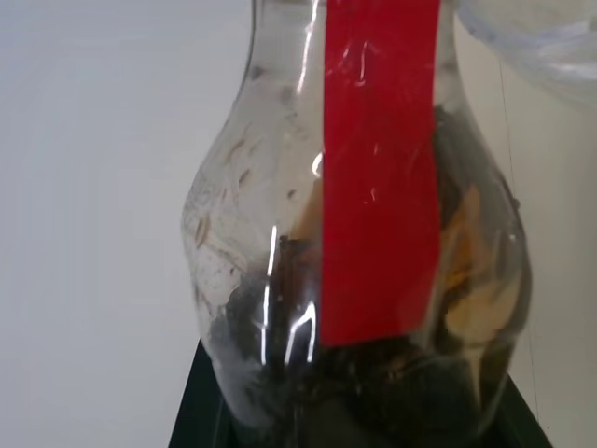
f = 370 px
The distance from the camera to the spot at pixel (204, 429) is 6.2 centimeters.
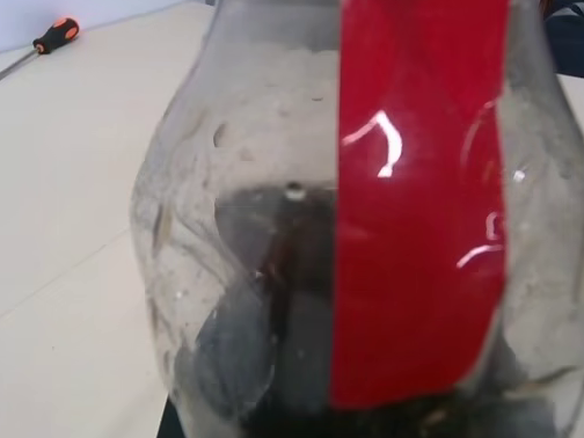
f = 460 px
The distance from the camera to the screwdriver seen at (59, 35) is 57.1 centimeters.
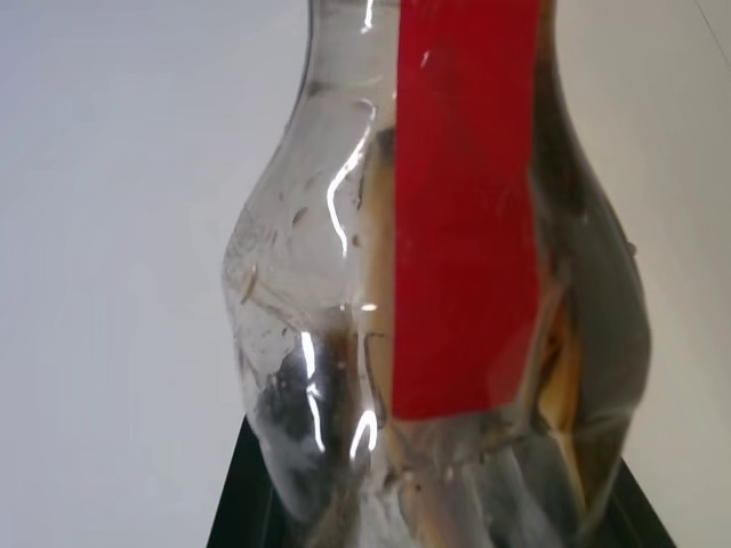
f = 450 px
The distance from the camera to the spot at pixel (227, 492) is 6.5 centimeters.
